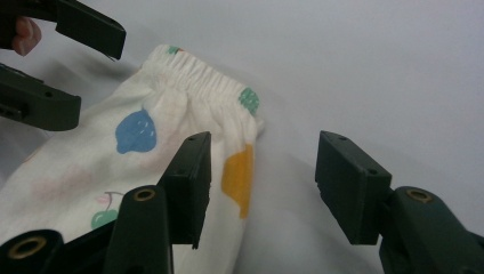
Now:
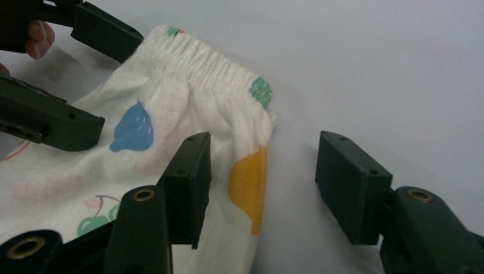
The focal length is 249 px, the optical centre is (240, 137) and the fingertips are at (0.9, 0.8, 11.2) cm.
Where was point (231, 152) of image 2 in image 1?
[223, 151]
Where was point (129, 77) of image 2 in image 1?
[135, 87]
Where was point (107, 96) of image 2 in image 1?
[114, 103]
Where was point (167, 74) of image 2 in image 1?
[168, 86]
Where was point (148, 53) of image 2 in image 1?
[152, 68]
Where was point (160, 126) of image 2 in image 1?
[163, 129]
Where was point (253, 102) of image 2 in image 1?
[242, 108]
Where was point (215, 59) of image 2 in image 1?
[209, 73]
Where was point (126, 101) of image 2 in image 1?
[130, 107]
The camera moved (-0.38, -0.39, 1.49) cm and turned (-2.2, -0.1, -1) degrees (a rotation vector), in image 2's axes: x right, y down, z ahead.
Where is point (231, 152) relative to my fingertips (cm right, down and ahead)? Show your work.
Match in image 1: (223, 151)
Lens distortion: small
With the camera's turn undone = (223, 151) rotated by (2.2, 0.1, 1) degrees = (223, 141)
Disparity in y = 141 − 152 = -11 px
Pixels from centre = 141 − 137 = 4 px
Depth = (focal length × move down − pixels from centre × move ahead) / disparity = (249 × (-0.39) − 4 × 1.49) / (-11) = (-97.11 − 5.96) / (-11) = -103.07 / (-11) = 9.4 cm
Right of the camera = (x − centre x) × depth / focal length = (231 − 240) × 9.4 / 249 = -0.3 cm
Down from the camera = (y − centre y) × depth / focal length = (152 − 137) × 9.4 / 249 = 0.6 cm
From the fingertips = (right, down, depth) − fingertips = (-0.3, 0.6, 9.4) − (0.9, 0.8, 11.2) = (-1.2, -0.2, -1.8) cm
Would the fingertips close on that exact spot? yes
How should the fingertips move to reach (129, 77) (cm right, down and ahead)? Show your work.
Match in image 1: (135, 87)
Lens distortion: small
With the camera's turn undone = (135, 87) rotated by (2.2, 0.1, 1) degrees = (136, 75)
Disparity in x = 136 − 129 = 7 px, too small to triangulate
Estimated depth ≈ 12.5 cm
Right of the camera = (x − centre x) × depth / focal length = (129 − 240) × 12.5 / 249 = -5.6 cm
Down from the camera = (y − centre y) × depth / focal length = (77 − 137) × 12.5 / 249 = -3.0 cm
From the fingertips = (right, down, depth) − fingertips = (-5.6, -3.0, 12.5) − (0.9, 0.8, 11.2) = (-6.5, -3.8, 1.3) cm
Would the fingertips close on that exact spot? no
